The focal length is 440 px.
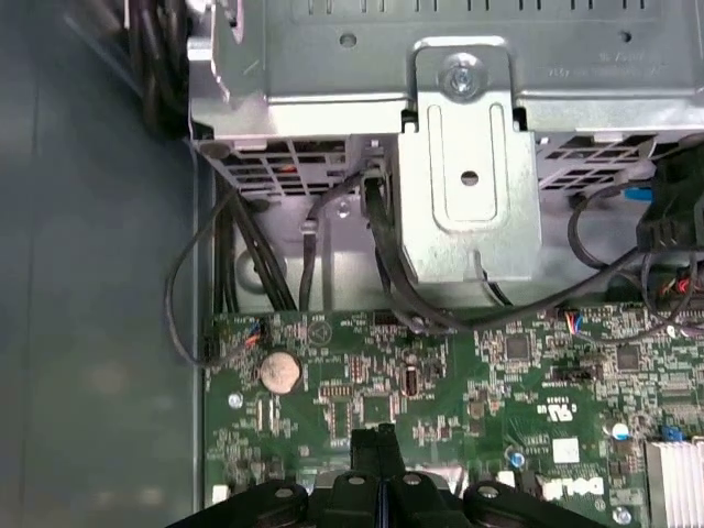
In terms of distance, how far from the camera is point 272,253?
23.9cm

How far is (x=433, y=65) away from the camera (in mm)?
154

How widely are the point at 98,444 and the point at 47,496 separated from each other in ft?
0.075

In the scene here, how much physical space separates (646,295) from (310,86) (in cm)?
19.6

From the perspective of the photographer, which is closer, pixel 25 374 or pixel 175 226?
pixel 25 374

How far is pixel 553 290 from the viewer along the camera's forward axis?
9.53 inches

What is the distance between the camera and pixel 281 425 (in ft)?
0.730

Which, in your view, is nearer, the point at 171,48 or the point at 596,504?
the point at 171,48

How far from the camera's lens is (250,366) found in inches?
8.87

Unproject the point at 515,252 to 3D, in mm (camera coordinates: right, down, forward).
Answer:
(56, -5, 148)

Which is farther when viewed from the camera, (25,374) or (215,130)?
(215,130)

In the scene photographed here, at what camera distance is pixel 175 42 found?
0.135m

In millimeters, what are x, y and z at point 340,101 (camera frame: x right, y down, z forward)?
(-3, -59, 155)

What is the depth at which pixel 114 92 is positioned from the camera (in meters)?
0.150

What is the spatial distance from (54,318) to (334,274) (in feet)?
0.483

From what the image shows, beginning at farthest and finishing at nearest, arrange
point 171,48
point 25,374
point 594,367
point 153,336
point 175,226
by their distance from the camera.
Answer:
point 594,367 → point 175,226 → point 153,336 → point 171,48 → point 25,374

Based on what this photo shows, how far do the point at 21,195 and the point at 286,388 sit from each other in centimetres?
14.5

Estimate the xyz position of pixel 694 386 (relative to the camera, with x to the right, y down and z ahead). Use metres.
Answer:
(0.180, 0.062, 0.225)

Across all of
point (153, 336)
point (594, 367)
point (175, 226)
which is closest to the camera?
point (153, 336)

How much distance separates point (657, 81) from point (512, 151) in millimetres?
59

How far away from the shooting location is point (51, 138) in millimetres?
118

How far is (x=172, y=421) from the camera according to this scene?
0.191 meters

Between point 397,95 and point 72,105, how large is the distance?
103mm
